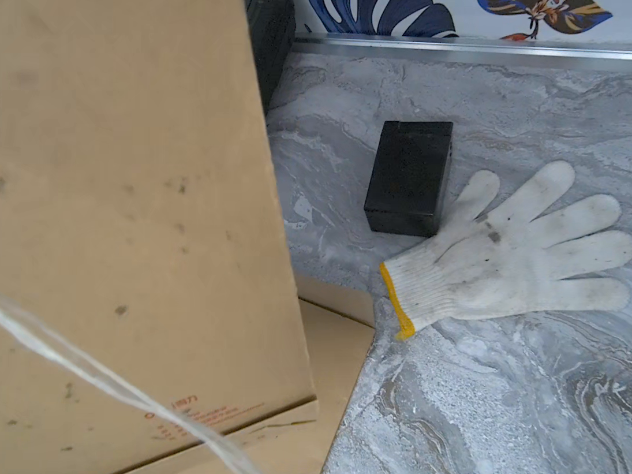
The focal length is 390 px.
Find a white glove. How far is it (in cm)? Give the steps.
Pixel: (495, 265)
Opposite edges: (496, 175), (515, 314)
Span in the image = sqrt((515 - 496)^2 + (314 - 175)^2) = 140 px
Actual span ≈ 13.7 cm
Distance from the camera = focal length * actual span / span in the image = 390 * 13.7 / 140 = 38.2 cm
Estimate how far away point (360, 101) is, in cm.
49.6
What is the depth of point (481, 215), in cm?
38.8
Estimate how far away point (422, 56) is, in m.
0.495
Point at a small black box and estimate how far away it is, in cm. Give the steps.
Pixel: (414, 148)
Opposite edges: (373, 170), (446, 182)
Span in the image = sqrt((446 - 373)^2 + (182 - 170)^2) = 74 px
Actual span ≈ 7.2 cm
Distance from the camera = focal length * actual span / span in the image = 390 * 7.2 / 74 = 37.9 cm
